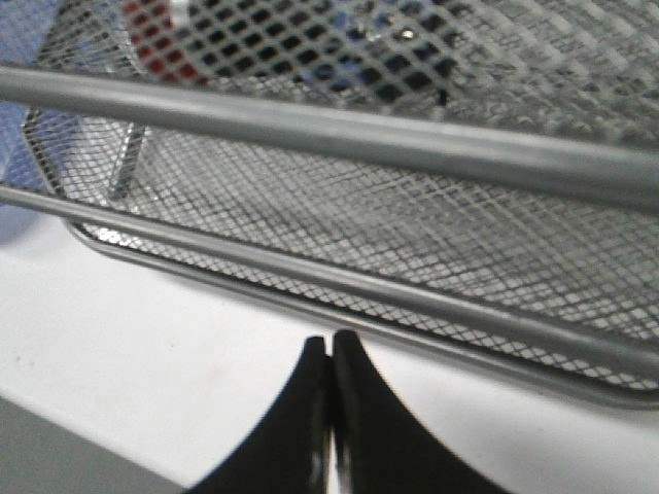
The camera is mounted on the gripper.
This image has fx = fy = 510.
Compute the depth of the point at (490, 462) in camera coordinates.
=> 19.1 centimetres
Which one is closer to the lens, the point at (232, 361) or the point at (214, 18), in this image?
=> The point at (214, 18)
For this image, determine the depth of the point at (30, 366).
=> 26.7 centimetres
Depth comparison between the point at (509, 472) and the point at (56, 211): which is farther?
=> The point at (509, 472)
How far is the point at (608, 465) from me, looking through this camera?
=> 17.9 centimetres
